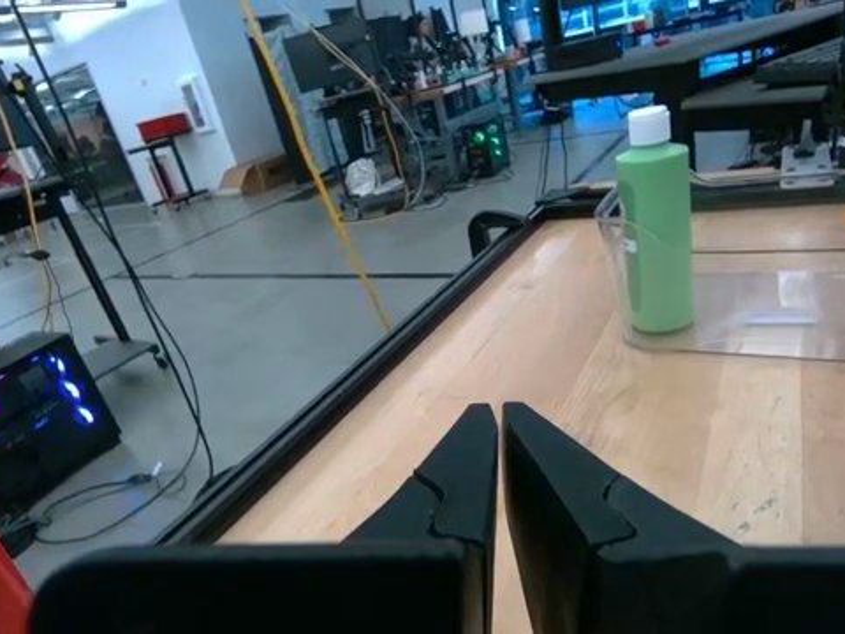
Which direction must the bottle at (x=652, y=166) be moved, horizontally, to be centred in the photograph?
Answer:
Left
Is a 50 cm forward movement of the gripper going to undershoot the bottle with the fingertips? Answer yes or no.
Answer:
No
